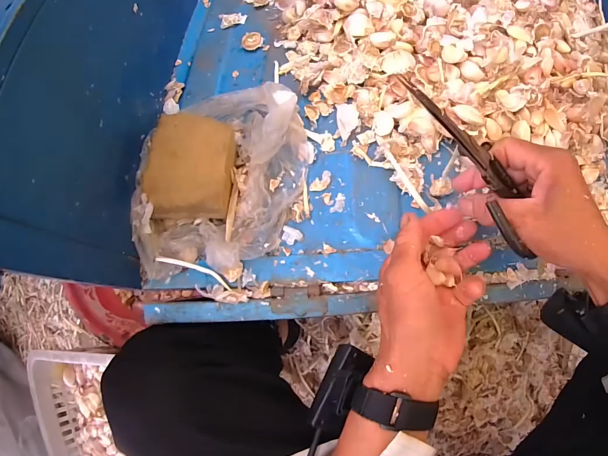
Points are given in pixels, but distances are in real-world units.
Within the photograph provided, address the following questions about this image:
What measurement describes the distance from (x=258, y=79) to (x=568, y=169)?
33.0cm

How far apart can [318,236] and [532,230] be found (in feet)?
0.615

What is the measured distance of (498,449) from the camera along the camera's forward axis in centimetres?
45.0

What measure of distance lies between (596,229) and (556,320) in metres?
0.100

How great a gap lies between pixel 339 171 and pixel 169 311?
219mm

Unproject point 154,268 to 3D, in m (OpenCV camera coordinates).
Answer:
(-0.151, 0.037, 0.335)

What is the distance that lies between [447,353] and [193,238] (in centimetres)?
25.2

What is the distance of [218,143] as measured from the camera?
1.047 feet

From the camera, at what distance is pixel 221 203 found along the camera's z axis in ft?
1.039

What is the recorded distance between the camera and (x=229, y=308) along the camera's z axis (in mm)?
326

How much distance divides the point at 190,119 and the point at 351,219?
0.189 metres

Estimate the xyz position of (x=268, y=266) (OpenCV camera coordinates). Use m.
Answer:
(-0.034, 0.035, 0.333)

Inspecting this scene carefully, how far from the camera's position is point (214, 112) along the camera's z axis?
0.359 m

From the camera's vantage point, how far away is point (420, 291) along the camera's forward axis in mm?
216

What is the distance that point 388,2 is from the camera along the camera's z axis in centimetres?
36.8

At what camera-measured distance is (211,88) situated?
1.306ft

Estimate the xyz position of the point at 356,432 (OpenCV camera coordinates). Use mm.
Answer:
(26, 135, 211)

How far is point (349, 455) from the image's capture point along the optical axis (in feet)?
0.681
